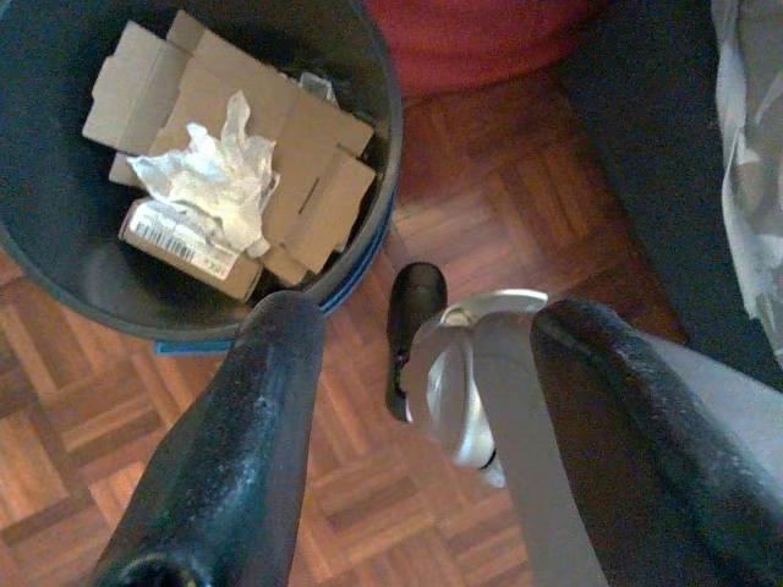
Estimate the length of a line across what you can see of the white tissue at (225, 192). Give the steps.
Actual size ~ 13.5 cm
Edges: (187, 129), (262, 253)
Size in pixels = sqrt((262 - 187)**2 + (253 - 129)**2) = 145 px
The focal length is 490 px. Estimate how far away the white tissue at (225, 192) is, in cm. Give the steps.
Depth = focal length * actual size / size in pixels = 490 * 13.5 / 145 = 45.6 cm
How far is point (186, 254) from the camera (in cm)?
45.6
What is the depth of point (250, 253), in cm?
46.7
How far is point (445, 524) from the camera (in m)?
0.646
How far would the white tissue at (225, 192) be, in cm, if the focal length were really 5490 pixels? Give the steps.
Depth = focal length * actual size / size in pixels = 5490 * 13.5 / 145 = 511.1 cm
